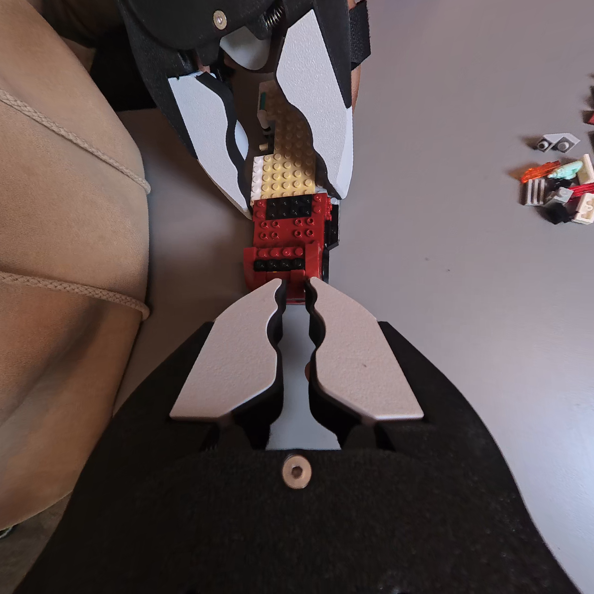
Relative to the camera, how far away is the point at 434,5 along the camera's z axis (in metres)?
0.19

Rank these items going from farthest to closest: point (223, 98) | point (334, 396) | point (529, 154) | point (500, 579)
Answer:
point (529, 154)
point (223, 98)
point (334, 396)
point (500, 579)

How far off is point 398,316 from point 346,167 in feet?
0.33

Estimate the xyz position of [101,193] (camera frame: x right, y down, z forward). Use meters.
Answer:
(-0.142, -0.075, 0.182)

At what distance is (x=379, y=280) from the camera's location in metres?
0.17

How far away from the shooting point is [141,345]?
212 mm

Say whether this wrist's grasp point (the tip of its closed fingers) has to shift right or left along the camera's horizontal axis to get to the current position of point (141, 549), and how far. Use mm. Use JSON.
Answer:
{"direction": "left", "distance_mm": 25}

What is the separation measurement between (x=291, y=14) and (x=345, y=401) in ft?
0.52

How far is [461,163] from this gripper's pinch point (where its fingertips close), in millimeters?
141

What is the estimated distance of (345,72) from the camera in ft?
0.40

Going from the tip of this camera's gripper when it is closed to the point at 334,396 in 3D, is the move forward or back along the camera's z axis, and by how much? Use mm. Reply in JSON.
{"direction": "back", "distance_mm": 76}

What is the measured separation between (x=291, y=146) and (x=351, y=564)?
209mm

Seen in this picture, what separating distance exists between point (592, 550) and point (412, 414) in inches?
6.34

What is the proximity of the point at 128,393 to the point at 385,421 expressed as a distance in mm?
224

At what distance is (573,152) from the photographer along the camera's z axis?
0.15 meters

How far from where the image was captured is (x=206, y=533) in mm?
42

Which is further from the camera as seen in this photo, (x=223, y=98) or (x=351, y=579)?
(x=223, y=98)

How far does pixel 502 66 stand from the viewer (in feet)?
0.57

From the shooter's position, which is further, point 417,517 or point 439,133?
point 439,133

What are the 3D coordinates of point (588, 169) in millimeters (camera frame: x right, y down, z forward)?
(168, -73, 143)

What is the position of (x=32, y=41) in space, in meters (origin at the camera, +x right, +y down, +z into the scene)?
(-0.176, -0.170, 0.166)

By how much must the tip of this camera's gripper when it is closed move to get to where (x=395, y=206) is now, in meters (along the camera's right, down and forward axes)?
(0.070, -0.056, 0.032)

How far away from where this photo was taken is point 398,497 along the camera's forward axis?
0.151 feet

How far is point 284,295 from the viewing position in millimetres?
126

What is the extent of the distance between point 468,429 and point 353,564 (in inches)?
1.60

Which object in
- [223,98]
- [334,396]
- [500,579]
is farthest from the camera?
[223,98]
